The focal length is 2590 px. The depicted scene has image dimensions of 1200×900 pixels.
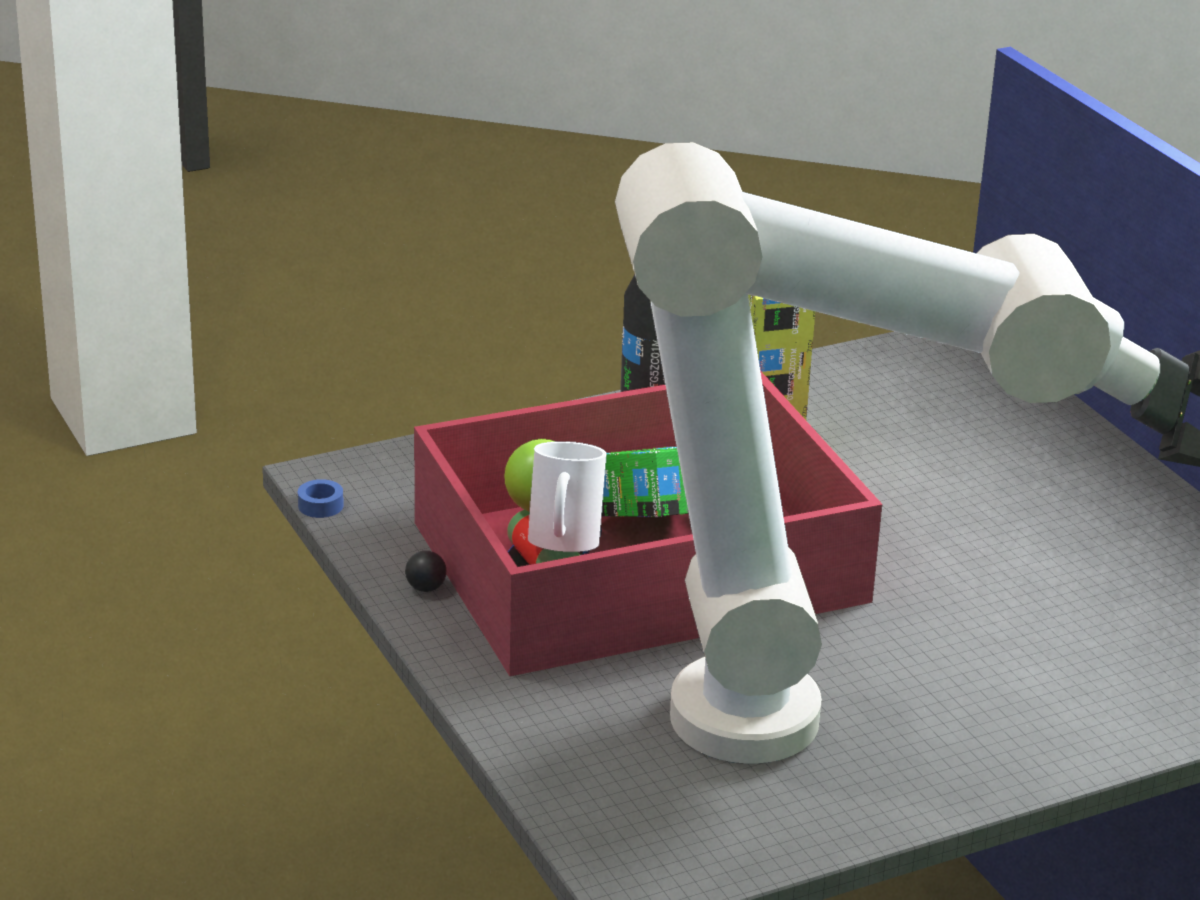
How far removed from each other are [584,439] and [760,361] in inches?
8.62

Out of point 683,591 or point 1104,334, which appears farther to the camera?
point 683,591

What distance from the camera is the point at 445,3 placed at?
5.555m

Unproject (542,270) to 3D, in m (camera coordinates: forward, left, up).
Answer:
(5.050, 0.112, 0.350)

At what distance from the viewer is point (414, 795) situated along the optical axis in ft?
11.891

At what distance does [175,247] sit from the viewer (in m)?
4.273

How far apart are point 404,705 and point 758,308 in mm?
1207

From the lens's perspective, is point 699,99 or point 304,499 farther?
point 699,99

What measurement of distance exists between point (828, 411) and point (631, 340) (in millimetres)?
296

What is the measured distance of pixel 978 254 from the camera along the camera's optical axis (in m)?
2.345

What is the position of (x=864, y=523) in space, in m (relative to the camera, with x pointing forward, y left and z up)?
(2.627, -0.268, -0.075)

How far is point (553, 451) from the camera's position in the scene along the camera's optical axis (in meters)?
2.639

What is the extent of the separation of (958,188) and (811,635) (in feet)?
10.466

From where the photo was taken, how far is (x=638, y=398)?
2.807 meters

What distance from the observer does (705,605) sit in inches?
94.43

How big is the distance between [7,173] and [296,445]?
128.8cm

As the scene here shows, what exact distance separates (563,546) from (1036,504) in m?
0.585

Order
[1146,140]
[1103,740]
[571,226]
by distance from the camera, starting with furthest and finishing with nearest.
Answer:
1. [571,226]
2. [1146,140]
3. [1103,740]

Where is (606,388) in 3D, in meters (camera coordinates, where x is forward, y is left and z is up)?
(4.650, -0.012, 0.110)

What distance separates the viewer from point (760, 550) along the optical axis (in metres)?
2.354

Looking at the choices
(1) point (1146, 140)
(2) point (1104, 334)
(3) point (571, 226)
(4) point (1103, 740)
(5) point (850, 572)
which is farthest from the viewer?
(3) point (571, 226)

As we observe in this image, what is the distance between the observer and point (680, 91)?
552.7 centimetres
